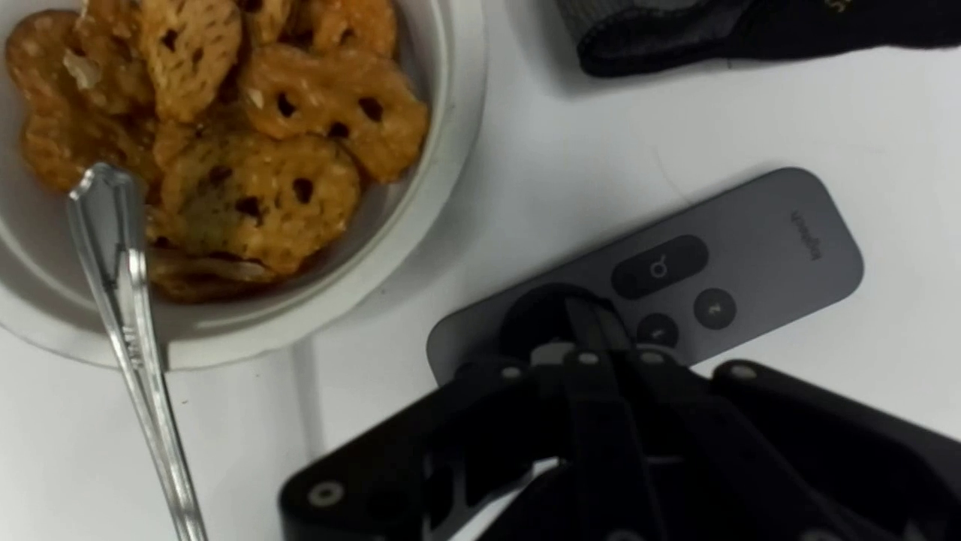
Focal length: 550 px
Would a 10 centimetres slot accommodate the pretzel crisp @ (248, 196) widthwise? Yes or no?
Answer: yes
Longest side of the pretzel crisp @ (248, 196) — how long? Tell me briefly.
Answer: Roughly 5.9 centimetres at its longest.
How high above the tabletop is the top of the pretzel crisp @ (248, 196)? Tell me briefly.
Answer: It reaches 3.1 centimetres.
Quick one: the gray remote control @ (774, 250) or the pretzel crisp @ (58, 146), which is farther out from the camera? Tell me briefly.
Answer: Farther: the gray remote control
